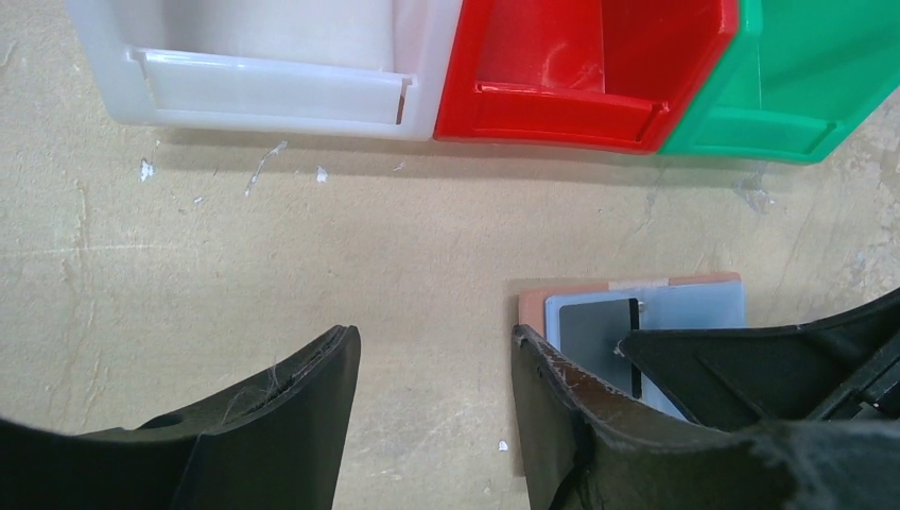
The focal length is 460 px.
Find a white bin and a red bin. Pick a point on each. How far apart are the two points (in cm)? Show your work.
White bin: at (298, 66), depth: about 16.8 cm
Red bin: at (576, 71), depth: about 25.3 cm
Offset in the image plane: about 13.0 cm
Depth offset = 25.3 - 16.8 = 8.5 cm
Total distance = sqrt(offset in the image plane^2 + depth offset^2) = sqrt(13.0^2 + 8.5^2) = 15.5 cm
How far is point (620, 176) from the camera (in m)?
0.26
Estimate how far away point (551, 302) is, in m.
0.24
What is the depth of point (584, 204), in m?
0.26
